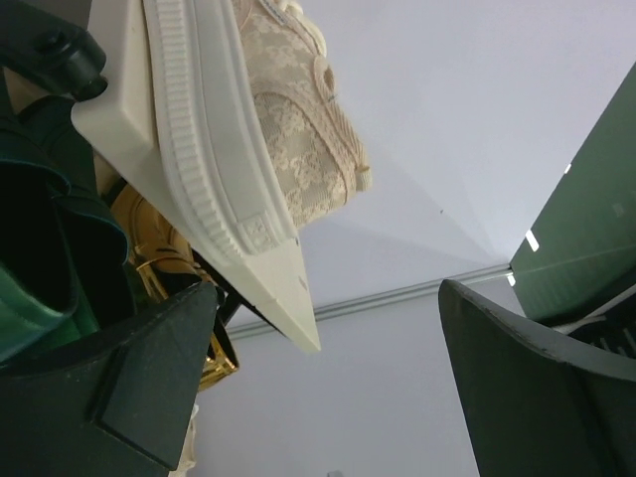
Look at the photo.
[request] How far should the end effector advance along its axis to be level with the chunky white sneaker @ [263, 154] in mm?
[reply] Around 53 millimetres
[request] Left or right of the claw is the chunky white sneaker @ [263, 154]?
[reply] Left
[request] The sole @ [229, 196]: how far in front of the fingers, along the direction the hand points in mm?
[reply] Around 42 millimetres
[request] How far sideways must you move the gripper to be aligned with the sole @ [229, 196] in mm?
[reply] 42 millimetres to the left
